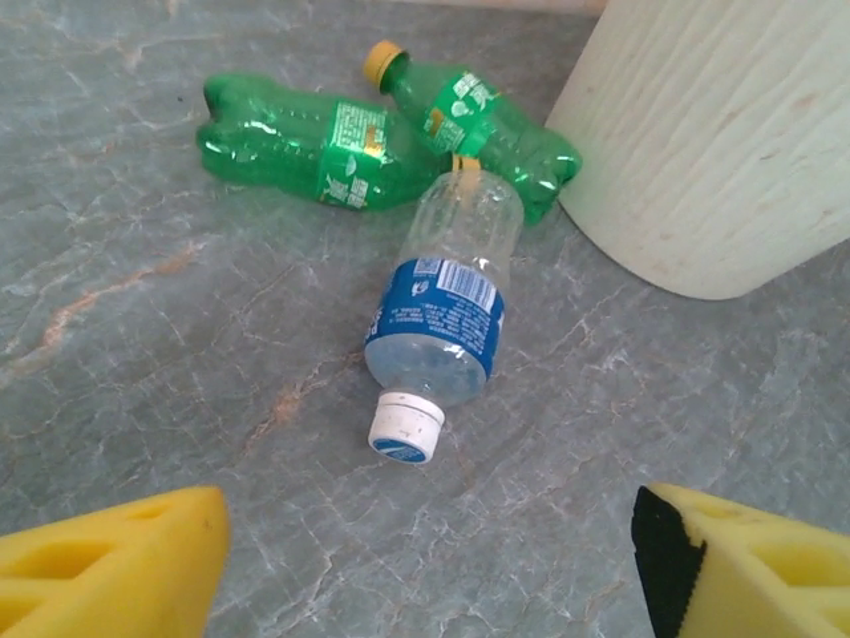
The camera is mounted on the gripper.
Suppose the yellow cap seen at 385,52 were placed in the white cap seen at 408,422's spot. Would it appear smaller in the camera image than it does now? no
Is the claim 'the white cap seen at 408,422 is nearer the camera than the yellow cap seen at 385,52' true? yes
